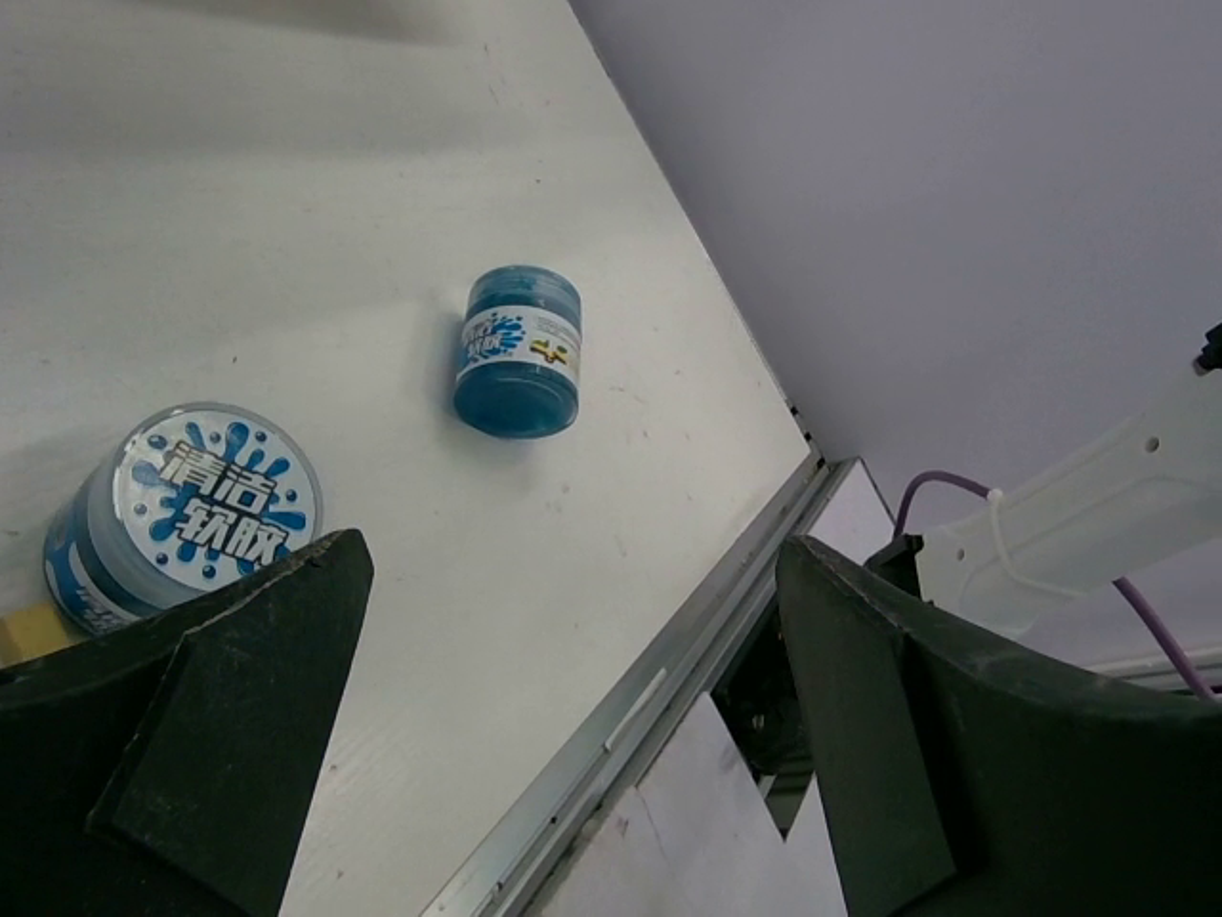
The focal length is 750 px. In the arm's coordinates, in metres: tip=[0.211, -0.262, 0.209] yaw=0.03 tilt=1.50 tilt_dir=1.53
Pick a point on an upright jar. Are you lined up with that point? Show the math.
Upright jar: at (184, 505)
Going straight down, the gripper lands at: (192, 719)
Offset right in the image ≈ -0.043 m
Offset up in the image ≈ 0.040 m
Image right, in the arm's axes = (cos(yaw), sin(yaw)) = (cos(0.03), sin(0.03)) = (1.000, 0.030)
Image up, in the arm's axes = (-sin(yaw), cos(yaw)) = (-0.030, 1.000)
Move = offset right * image right + offset up * image up = -0.043 * (1.000, 0.030) + 0.040 * (-0.030, 1.000) = (-0.044, 0.039) m
Goal = tip + move = (0.211, -0.262) + (-0.044, 0.039) = (0.167, -0.223) m
Length of the move = sqrt((-0.044)^2 + 0.039^2) = 0.059 m
Lined up (within 0.02 m)? 0.059 >= 0.02, so no
